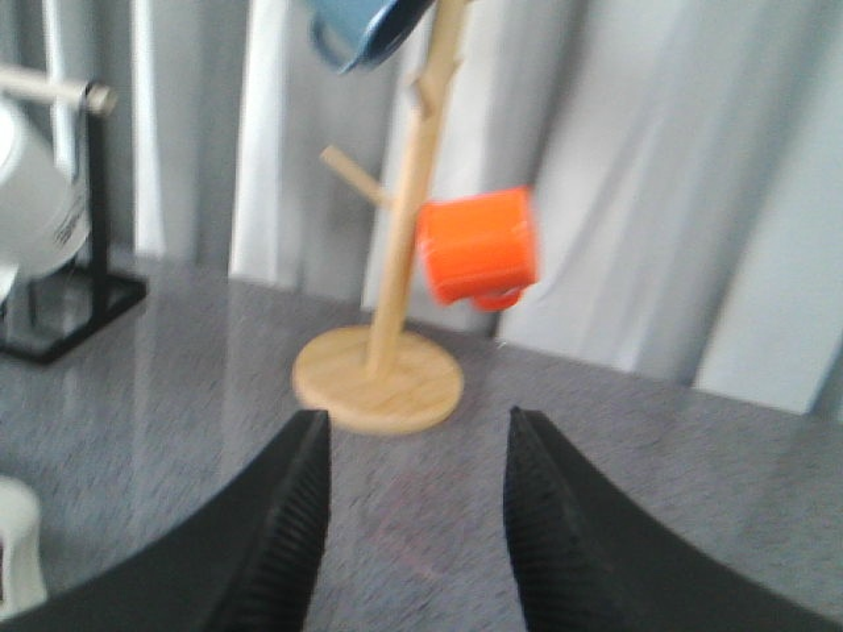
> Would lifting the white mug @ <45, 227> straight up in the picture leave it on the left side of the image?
yes
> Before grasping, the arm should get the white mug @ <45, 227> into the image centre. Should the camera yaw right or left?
left
